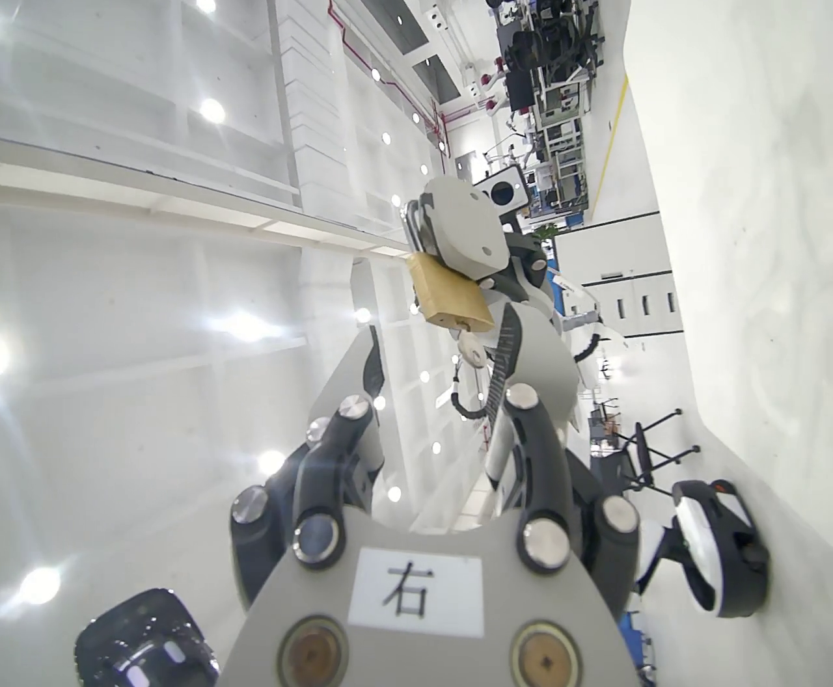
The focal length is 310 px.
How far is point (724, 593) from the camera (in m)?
1.069
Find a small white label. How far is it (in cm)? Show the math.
Pixel: (400, 590)
Endpoints: (353, 586), (483, 598)
Span in the image = sqrt((483 - 353)**2 + (598 - 586)**2) = 131 px
Physical span ~ 2.5 cm
Depth = focal length * physical span / span in the image = 310 * 2.5 / 131 = 5.9 cm
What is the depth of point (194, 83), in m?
3.001
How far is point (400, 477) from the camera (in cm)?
503.2
